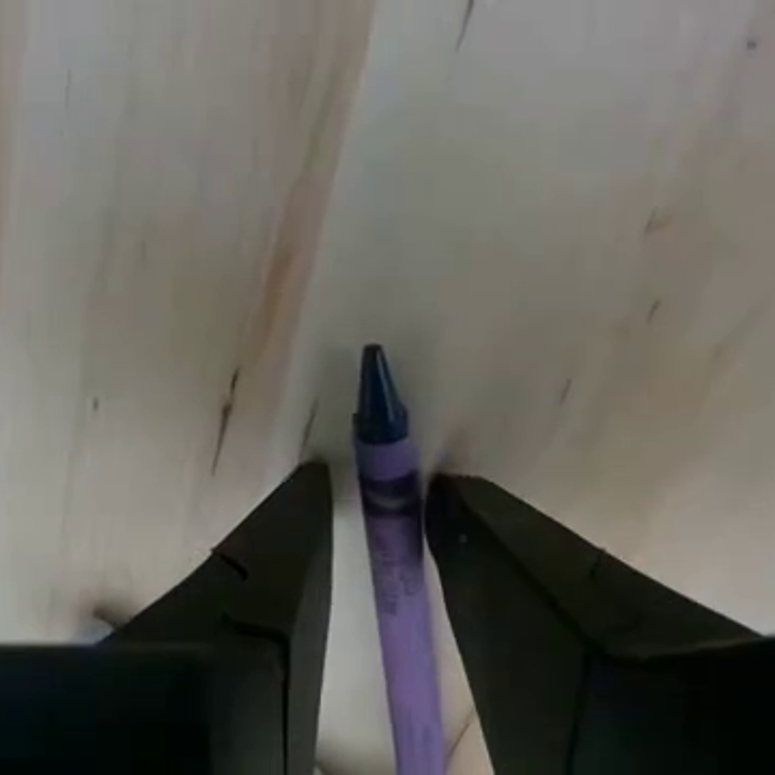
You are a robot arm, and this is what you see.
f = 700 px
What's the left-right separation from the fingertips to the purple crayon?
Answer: Left by 0.2 centimeters.
